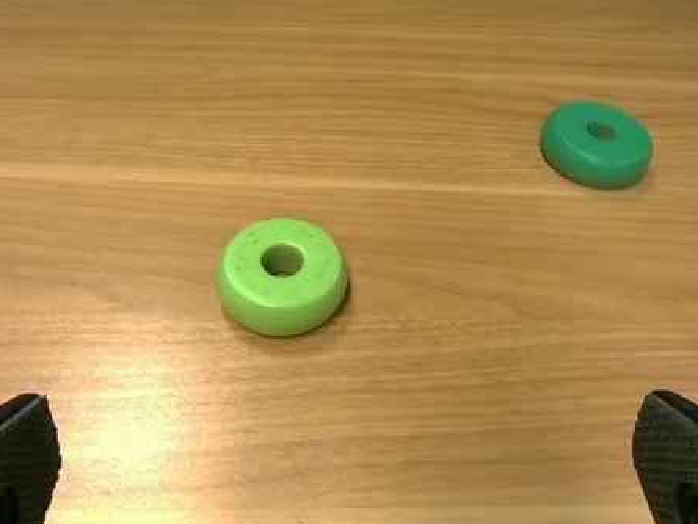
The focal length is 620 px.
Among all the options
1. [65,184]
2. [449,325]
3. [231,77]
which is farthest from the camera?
[231,77]

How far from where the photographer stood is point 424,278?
10.68 inches

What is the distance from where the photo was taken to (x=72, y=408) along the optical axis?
0.217 meters

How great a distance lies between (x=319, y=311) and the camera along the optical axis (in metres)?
0.237

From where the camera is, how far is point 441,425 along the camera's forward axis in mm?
226

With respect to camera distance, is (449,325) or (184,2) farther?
(184,2)

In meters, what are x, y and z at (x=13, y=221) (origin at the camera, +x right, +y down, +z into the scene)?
(-0.150, -0.018, 0.271)

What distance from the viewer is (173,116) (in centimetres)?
33.1

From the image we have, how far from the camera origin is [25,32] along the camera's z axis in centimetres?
37.5

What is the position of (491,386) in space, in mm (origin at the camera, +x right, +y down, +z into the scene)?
(54, 47, 238)

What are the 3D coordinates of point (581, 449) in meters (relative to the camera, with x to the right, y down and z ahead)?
(0.083, 0.067, 0.225)

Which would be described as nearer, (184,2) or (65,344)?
(65,344)

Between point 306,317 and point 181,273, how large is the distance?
0.063 meters

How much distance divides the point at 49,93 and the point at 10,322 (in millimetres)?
158

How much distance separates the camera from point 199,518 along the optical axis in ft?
0.647

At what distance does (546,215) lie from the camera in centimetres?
30.5

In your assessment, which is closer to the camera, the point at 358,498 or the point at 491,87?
the point at 358,498

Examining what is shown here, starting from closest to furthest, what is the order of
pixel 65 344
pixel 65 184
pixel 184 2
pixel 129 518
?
pixel 129 518, pixel 65 344, pixel 65 184, pixel 184 2

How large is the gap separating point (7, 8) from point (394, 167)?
289 mm

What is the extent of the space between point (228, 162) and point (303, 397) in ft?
0.451

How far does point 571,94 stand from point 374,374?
0.244 m

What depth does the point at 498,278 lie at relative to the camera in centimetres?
27.5

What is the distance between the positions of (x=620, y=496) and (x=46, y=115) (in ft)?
1.049
